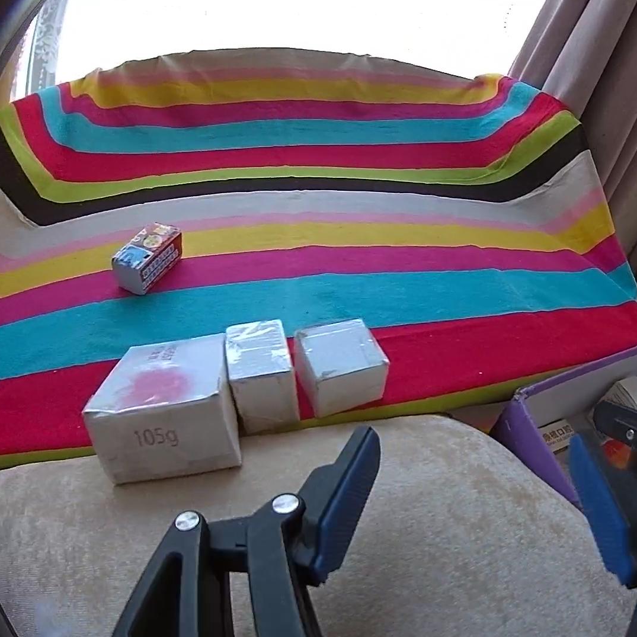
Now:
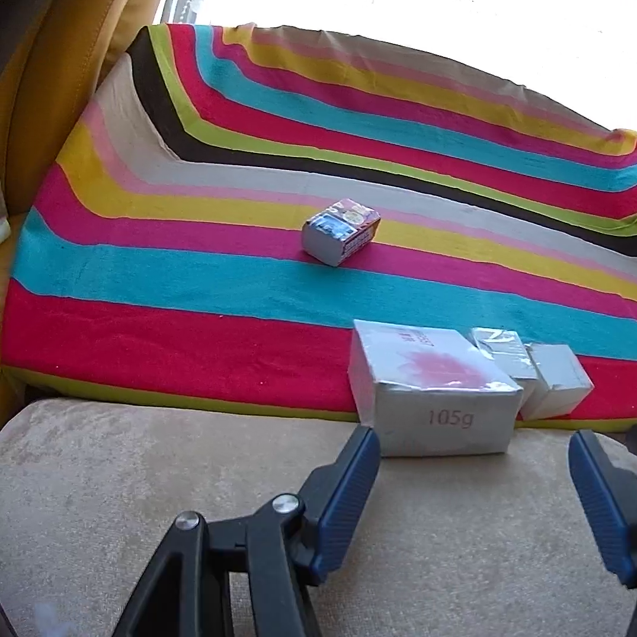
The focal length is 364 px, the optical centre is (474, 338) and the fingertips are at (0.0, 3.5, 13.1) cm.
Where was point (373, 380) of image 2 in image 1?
[85, 408]
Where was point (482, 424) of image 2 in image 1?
[189, 439]
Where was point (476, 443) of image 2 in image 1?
[195, 460]
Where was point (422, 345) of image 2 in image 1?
[159, 361]
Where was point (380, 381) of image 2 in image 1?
[86, 411]
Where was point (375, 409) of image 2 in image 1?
[96, 439]
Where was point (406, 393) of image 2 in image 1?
[104, 418]
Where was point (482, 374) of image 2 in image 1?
[190, 382]
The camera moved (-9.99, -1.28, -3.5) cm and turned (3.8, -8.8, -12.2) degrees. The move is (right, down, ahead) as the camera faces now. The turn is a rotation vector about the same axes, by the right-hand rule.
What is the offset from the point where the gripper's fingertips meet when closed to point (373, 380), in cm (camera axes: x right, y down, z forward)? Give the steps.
Match in image 1: (85, 408)
Lens distortion: too large to triangulate
Estimated depth ~ 13.2 cm
Right of the camera ~ -3.8 cm
Down from the camera ~ 1.6 cm
From the fingertips = (right, down, depth) - fingertips = (-3.8, 1.6, 13.2) - (0.0, 3.5, 13.1) = (-3.8, -1.9, 0.1) cm
Between the fingers? maybe
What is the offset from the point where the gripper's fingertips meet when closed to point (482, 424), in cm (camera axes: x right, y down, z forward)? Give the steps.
Match in image 1: (189, 439)
Lens distortion: too large to triangulate
Estimated depth ~ 15.0 cm
Right of the camera = (x - centre x) * depth / focal length = (482 - 474) * 15.0 / 364 = 0.3 cm
Down from the camera = (y - centre y) * depth / focal length = (424 - 338) * 15.0 / 364 = 3.5 cm
From the fingertips = (right, down, depth) - fingertips = (0.3, 3.5, 15.0) - (0.0, 3.5, 13.1) = (0.3, 0.0, 1.9) cm
Between the fingers? no
